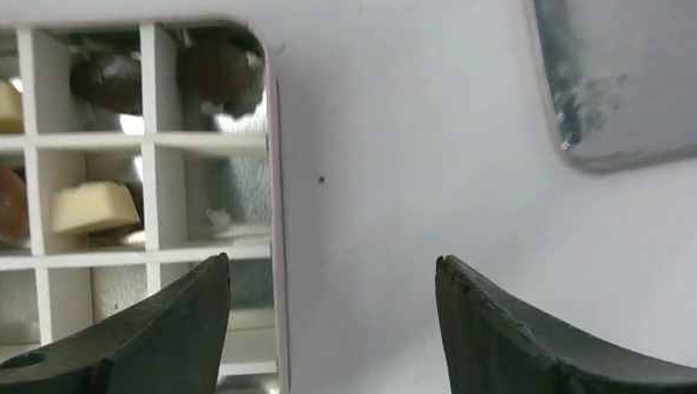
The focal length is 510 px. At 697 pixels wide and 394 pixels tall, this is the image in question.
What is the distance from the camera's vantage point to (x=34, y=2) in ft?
0.763

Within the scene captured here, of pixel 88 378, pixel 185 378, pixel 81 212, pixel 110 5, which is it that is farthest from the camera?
pixel 110 5

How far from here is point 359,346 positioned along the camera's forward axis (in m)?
0.250

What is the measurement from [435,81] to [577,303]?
13.4cm

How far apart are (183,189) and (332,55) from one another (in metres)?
0.096

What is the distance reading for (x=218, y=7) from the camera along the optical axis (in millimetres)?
240

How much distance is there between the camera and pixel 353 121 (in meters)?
0.248

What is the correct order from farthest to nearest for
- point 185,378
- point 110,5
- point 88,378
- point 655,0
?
point 655,0 → point 110,5 → point 185,378 → point 88,378

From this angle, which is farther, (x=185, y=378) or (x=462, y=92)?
(x=462, y=92)

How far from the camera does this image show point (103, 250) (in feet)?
0.641

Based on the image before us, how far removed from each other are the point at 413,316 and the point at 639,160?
5.49 inches

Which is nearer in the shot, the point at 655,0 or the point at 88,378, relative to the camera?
the point at 88,378

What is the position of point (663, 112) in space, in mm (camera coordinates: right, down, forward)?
(160, -43, 260)

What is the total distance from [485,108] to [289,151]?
0.100 meters

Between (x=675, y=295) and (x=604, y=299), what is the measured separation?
39 mm

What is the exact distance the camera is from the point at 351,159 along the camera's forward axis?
0.248m

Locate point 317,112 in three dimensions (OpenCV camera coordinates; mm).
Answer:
(-15, -41, 246)

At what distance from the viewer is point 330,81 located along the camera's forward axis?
246mm

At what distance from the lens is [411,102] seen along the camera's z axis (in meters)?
0.250

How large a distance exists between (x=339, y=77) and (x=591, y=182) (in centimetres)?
13.8

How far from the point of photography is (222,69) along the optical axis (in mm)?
219

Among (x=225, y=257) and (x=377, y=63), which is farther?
(x=377, y=63)

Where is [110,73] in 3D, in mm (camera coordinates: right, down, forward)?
(-101, -53, 212)
